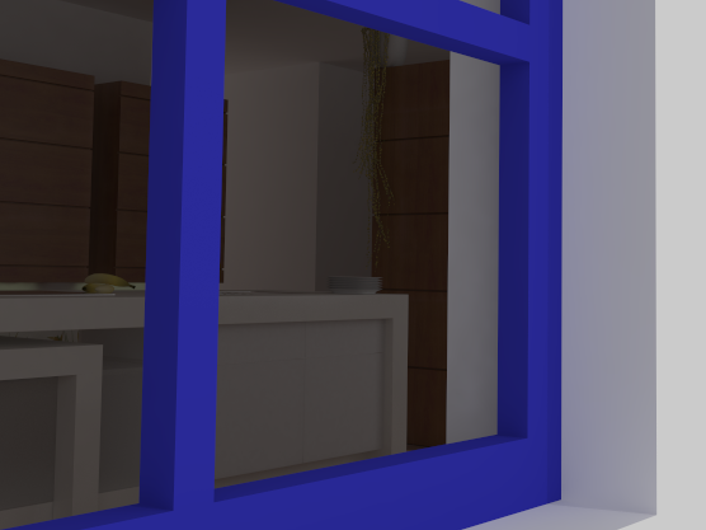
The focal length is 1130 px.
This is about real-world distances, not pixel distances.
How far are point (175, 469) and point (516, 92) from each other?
0.46 metres

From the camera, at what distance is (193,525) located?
634 mm

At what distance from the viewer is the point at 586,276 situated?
3.13ft

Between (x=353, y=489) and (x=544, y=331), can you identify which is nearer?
(x=353, y=489)

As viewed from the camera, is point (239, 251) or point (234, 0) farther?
point (239, 251)

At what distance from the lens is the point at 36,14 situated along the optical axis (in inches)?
259

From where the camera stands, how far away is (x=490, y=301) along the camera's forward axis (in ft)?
3.32

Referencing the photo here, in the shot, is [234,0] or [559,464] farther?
[234,0]

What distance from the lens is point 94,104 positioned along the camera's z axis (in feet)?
22.2

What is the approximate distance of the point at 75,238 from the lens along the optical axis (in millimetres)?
6384

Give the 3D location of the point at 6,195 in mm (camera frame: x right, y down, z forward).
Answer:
(-1865, -376, 6018)

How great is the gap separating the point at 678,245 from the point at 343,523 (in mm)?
395

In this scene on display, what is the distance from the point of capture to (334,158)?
8.77 metres

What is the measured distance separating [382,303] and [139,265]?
2.46 m

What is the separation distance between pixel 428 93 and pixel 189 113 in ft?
17.5

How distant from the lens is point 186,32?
2.04 ft

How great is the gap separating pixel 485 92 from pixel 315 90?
25.3ft

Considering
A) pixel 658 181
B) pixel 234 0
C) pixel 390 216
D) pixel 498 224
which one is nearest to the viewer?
pixel 658 181

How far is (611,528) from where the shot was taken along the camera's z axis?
864mm

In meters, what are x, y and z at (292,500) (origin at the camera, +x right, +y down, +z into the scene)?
(-0.04, 0.14, 0.70)

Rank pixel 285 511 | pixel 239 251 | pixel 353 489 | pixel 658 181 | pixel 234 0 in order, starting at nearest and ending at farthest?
1. pixel 285 511
2. pixel 353 489
3. pixel 658 181
4. pixel 234 0
5. pixel 239 251

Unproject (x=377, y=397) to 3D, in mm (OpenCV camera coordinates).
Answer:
(103, 552, 4787)

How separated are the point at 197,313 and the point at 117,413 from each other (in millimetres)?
3293
